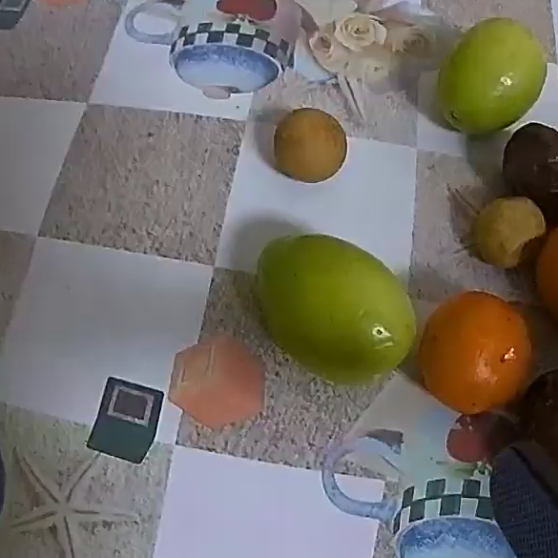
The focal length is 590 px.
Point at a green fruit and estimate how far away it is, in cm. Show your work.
Location: (335, 310)
Opposite edges: (259, 258), (405, 355)
Size in the image = √((405 - 259)² + (355 - 258)²) = 175 px
Physical size ≈ 5.1 cm
Depth = focal length × physical size / size in the image = 590 × 5.1 / 175 = 17.2 cm
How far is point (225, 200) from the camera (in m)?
0.21
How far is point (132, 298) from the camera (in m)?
0.20
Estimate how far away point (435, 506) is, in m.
0.17
